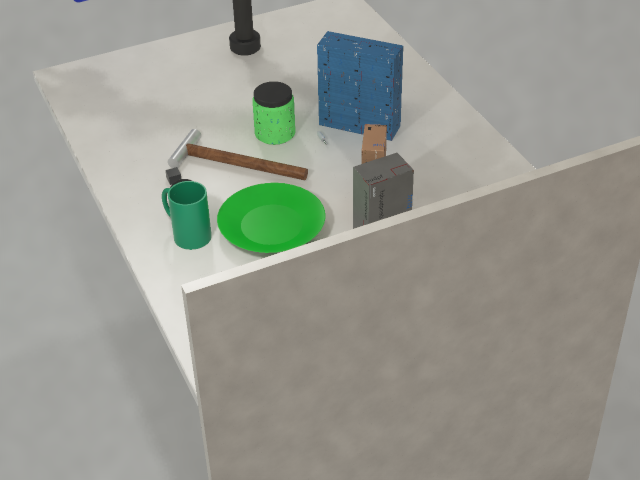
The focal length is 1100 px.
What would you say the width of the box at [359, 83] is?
~0.18 meters

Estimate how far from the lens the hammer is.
~2.28 meters

